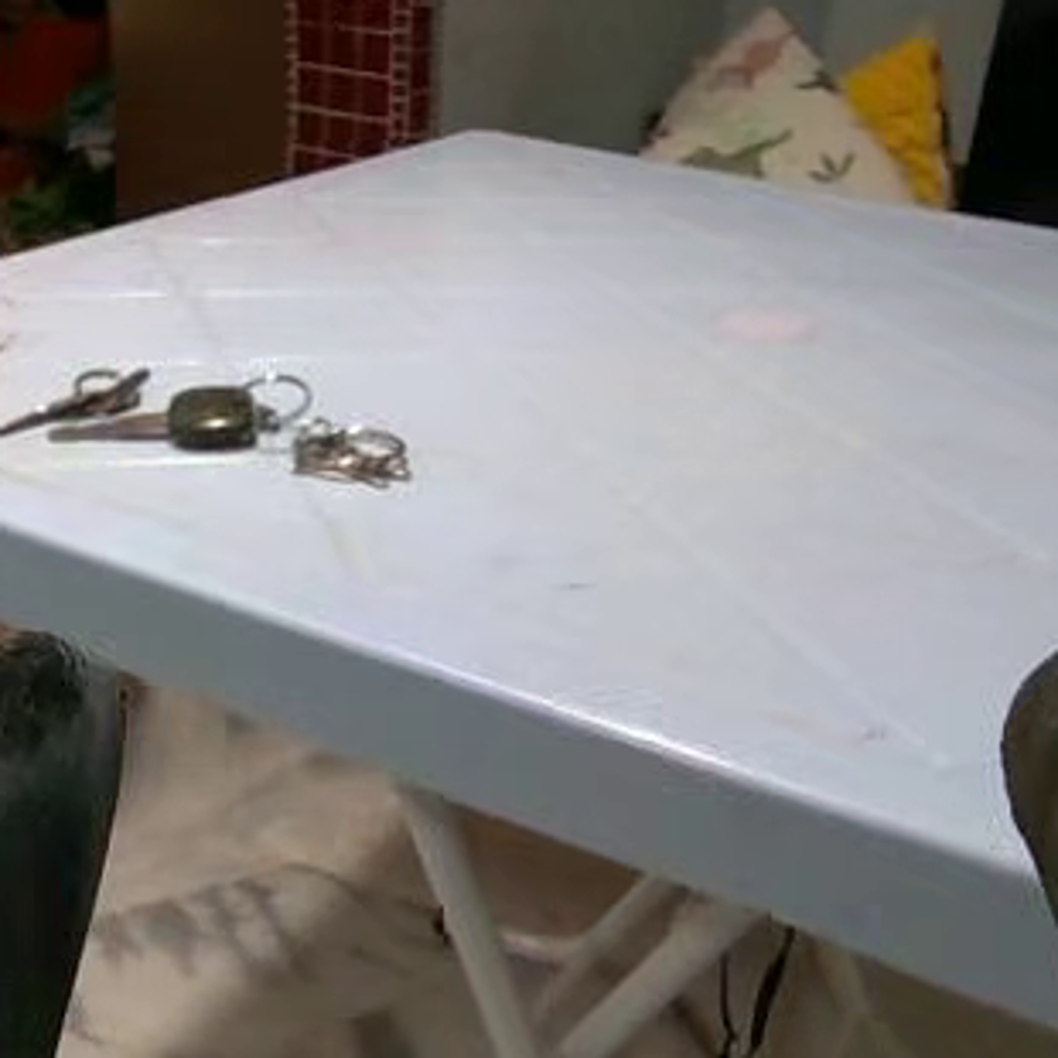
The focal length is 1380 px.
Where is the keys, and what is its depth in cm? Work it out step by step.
Pixel: (192, 414)
Edges: (100, 419), (278, 419)
Size in the image = 278 − 100 = 178 px
Real size ≈ 6.7 cm
Depth = focal length × real size ÷ size in the image = 1380 × 6.7 ÷ 178 = 51.9 cm
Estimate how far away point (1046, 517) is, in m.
0.490
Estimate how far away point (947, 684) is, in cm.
38.1
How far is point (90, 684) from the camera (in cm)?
9.7
